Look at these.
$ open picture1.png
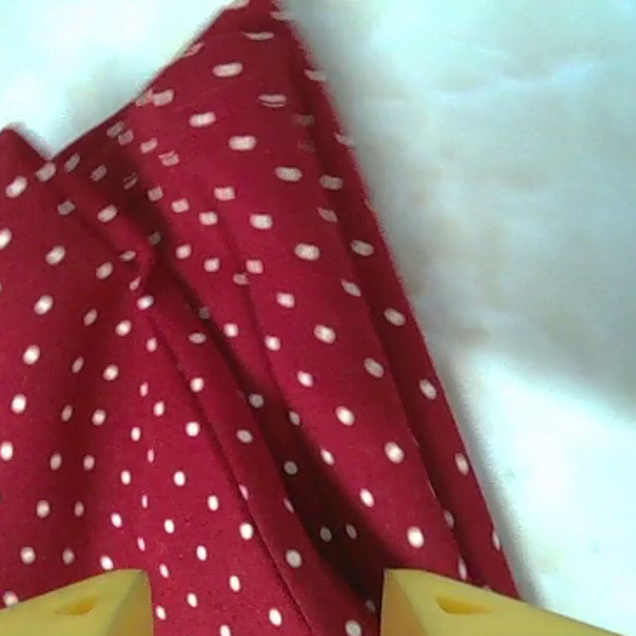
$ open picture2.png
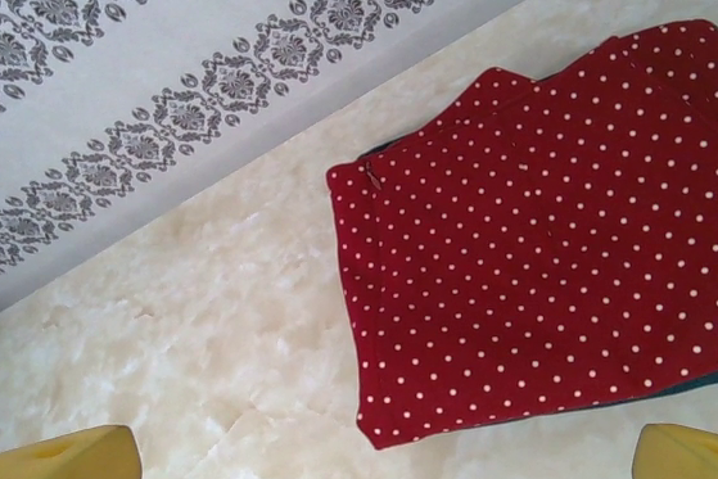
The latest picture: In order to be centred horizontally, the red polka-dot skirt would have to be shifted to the left.
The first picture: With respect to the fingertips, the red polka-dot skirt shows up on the left side of the frame.
